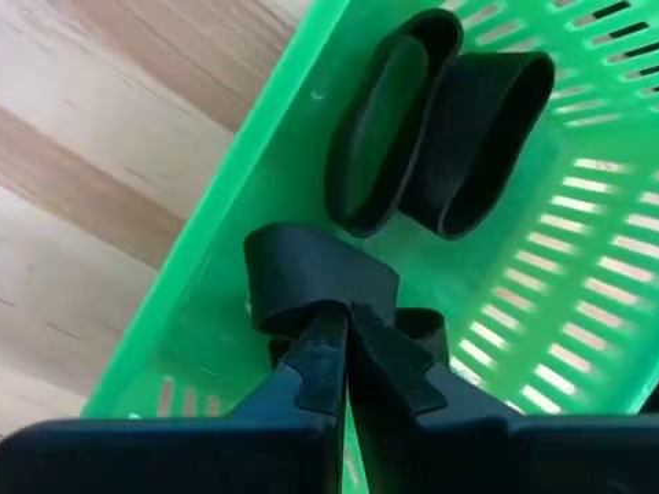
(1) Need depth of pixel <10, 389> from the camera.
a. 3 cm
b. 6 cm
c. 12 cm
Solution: c
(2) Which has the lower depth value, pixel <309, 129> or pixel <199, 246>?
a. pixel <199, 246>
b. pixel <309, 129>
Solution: a
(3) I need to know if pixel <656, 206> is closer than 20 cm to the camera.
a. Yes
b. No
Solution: a
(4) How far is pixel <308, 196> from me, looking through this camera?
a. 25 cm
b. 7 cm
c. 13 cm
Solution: c
